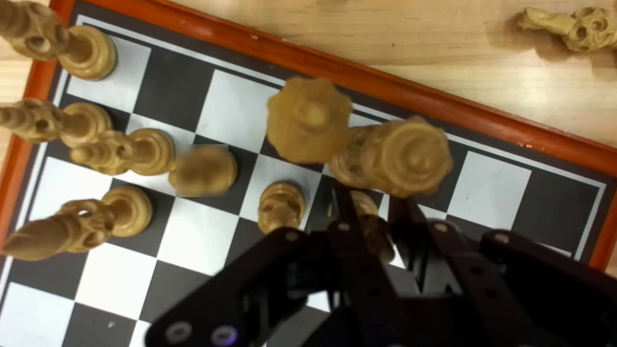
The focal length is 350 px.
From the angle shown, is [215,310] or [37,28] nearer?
[215,310]

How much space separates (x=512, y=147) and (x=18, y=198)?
298mm

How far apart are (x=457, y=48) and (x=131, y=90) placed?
0.20 metres

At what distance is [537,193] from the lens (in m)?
0.21

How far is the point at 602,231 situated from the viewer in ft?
0.70

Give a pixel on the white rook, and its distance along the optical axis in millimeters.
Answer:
(367,205), 202 millimeters

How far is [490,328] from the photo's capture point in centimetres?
7.4

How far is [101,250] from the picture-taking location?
21.3 cm

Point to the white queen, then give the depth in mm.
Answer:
(397,155), 111 mm

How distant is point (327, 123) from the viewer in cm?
9.0

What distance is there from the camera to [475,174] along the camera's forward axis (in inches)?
8.37

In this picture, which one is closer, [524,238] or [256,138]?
[524,238]

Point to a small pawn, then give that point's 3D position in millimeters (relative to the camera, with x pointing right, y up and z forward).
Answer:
[284, 199], at (-12, -12, 172)

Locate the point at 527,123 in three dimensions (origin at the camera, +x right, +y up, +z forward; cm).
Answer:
(13.4, 3.1, 21.8)

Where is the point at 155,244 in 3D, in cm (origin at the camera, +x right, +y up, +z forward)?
(-9.3, -4.3, 21.4)

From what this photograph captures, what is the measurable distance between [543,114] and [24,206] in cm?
32.8

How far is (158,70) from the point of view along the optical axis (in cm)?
20.8

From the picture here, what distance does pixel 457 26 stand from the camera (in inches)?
8.98

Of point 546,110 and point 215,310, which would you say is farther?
point 546,110

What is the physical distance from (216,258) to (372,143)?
0.14 m
